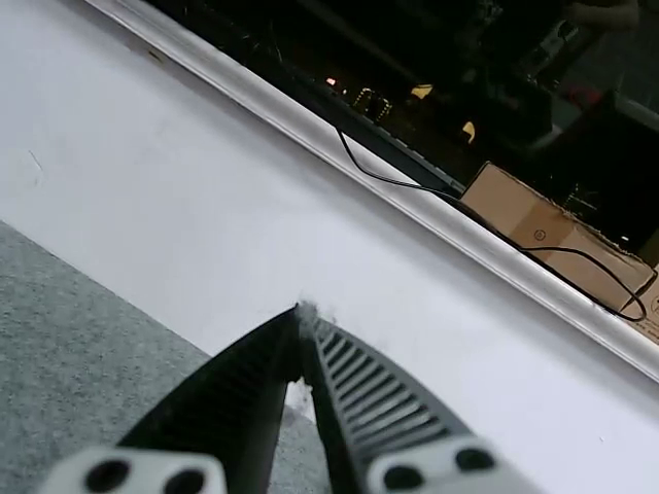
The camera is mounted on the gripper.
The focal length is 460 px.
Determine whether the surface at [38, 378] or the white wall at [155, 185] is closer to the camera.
the surface at [38, 378]
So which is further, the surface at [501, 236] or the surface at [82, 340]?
the surface at [501, 236]
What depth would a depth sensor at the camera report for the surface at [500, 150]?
~55.0 centimetres
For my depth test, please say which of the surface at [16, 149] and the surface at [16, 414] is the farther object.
the surface at [16, 149]
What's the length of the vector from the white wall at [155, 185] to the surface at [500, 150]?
~39.2 centimetres
